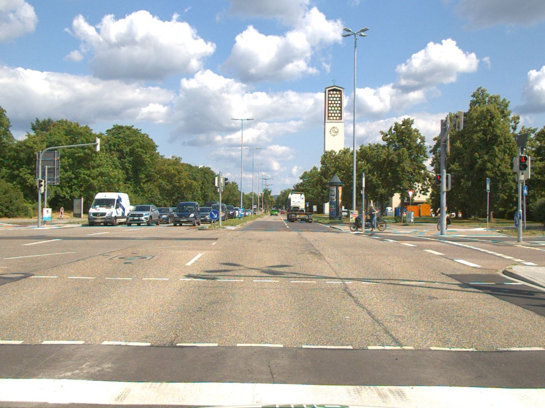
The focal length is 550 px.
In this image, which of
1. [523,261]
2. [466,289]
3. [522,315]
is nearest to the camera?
[522,315]

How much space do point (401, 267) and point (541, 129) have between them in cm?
5348

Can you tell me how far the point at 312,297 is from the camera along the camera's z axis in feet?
28.8

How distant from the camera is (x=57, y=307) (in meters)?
7.68

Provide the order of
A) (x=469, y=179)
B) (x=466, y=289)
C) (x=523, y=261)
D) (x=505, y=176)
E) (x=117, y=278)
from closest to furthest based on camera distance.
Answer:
(x=466, y=289)
(x=117, y=278)
(x=523, y=261)
(x=505, y=176)
(x=469, y=179)

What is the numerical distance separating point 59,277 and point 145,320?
13.7 feet

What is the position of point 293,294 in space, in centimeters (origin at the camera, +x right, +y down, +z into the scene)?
(34, 142, 898)

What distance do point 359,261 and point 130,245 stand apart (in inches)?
320

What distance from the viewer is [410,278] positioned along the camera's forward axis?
11.0m

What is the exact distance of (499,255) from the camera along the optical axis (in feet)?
50.6

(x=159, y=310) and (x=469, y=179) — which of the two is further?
(x=469, y=179)

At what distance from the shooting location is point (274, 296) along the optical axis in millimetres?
8774

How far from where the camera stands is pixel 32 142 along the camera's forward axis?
202ft

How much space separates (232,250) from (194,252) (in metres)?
1.32

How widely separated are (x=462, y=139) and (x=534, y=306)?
51439 millimetres

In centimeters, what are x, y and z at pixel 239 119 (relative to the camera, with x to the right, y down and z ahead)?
(-344, -847, 5783)

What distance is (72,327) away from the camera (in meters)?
6.46

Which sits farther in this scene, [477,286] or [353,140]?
[353,140]

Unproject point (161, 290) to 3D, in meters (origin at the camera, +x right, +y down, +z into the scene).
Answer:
(-1.82, 1.36, 9.10)

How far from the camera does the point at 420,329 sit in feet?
22.1

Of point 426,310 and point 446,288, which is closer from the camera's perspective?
point 426,310

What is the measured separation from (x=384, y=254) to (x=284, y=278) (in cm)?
558

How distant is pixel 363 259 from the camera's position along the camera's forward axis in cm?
1437
